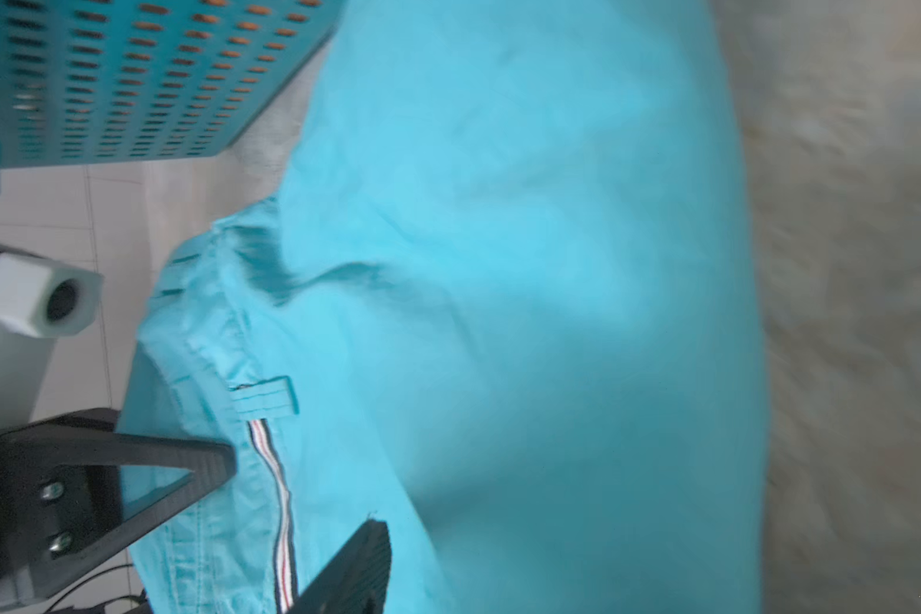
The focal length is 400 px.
Prompt: Robot, how far up or down in your own frame do you need to shift to line up with the perforated basket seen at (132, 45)?
Response: Around 102 mm up, I think.

Prompt: How far must the jaws travel forward to reach the level of the perforated basket?
Response: Close to 107 mm.

Prompt: Need the left-right offset of the perforated basket wrt the fingertips.
Response: I'd say 143 mm left.

